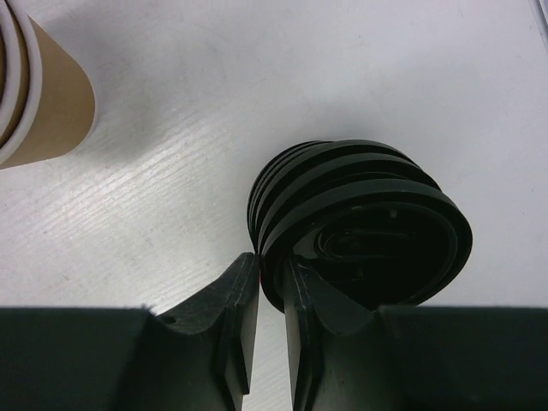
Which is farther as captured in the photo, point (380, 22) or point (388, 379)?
point (380, 22)

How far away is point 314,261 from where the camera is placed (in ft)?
0.518

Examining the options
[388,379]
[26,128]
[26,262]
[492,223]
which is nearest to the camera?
[388,379]

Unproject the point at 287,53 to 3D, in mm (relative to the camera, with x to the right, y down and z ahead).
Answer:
(10, -97, 216)

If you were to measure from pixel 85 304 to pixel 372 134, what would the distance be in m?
0.225

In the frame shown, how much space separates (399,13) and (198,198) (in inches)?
7.12

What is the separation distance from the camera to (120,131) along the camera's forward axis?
0.690ft

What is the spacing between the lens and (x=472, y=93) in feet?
0.767

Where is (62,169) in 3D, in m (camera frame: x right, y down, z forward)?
(-0.132, -0.022, 0.209)

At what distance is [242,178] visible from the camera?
0.223 meters

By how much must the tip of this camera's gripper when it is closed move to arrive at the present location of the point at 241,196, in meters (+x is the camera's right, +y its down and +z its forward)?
(-0.017, -0.024, 0.075)

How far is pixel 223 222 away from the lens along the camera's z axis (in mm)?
225

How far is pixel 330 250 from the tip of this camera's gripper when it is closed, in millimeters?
30

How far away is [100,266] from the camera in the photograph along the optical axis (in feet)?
0.720

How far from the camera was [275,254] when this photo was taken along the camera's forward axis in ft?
0.455

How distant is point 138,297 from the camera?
225mm

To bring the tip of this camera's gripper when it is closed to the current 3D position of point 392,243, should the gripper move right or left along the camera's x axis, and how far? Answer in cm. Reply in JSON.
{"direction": "right", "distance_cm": 5.8}

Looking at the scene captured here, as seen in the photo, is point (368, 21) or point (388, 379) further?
point (368, 21)

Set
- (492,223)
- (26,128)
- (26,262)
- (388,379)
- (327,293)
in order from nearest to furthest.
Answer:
1. (388,379)
2. (327,293)
3. (26,128)
4. (26,262)
5. (492,223)

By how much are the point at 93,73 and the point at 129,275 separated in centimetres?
12.9

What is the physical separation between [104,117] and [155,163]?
4.1 centimetres

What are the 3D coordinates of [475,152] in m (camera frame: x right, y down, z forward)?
(0.146, -0.037, 0.240)

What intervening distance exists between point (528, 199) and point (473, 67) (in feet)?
0.351

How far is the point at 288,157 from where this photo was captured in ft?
0.672

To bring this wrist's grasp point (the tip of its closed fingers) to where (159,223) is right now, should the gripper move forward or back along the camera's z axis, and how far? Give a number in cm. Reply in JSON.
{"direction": "forward", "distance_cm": 7.1}

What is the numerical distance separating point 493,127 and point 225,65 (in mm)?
193

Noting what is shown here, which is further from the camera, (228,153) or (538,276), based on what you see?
(538,276)
